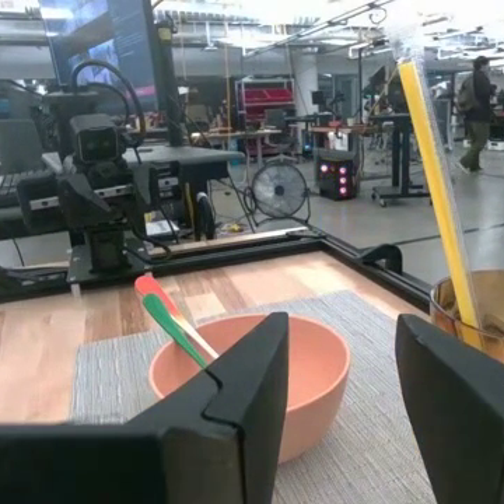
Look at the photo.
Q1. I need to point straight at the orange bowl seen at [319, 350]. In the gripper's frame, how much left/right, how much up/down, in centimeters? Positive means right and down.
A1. [0.4, 14.0]

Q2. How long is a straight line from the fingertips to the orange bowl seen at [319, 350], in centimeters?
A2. 25.3

